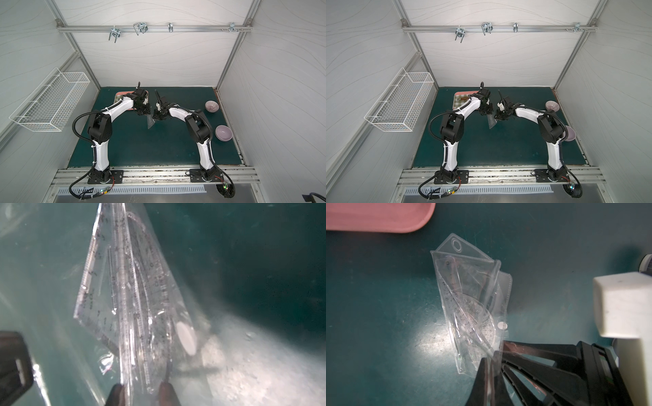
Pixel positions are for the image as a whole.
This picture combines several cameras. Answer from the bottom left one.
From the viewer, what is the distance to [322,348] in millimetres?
113

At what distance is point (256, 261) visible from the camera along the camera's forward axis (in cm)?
11.4

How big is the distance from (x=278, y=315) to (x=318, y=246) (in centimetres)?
3.2

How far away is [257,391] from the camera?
0.13 metres

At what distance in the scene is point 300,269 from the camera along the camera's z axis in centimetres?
10.8

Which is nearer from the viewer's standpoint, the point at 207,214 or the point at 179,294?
the point at 207,214

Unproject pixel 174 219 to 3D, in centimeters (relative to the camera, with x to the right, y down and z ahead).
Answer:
(0.6, -4.3, 12.7)

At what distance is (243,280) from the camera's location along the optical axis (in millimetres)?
120

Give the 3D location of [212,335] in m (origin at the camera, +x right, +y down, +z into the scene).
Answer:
(0.025, 0.013, 0.136)

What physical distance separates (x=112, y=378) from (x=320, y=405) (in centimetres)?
12.0

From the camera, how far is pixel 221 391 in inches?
5.65

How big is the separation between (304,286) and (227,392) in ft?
0.21

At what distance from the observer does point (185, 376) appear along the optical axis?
0.15m

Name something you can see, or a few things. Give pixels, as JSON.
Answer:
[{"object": "set square", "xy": [98, 289]}]

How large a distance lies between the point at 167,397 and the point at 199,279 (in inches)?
2.36

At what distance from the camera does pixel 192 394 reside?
149 mm
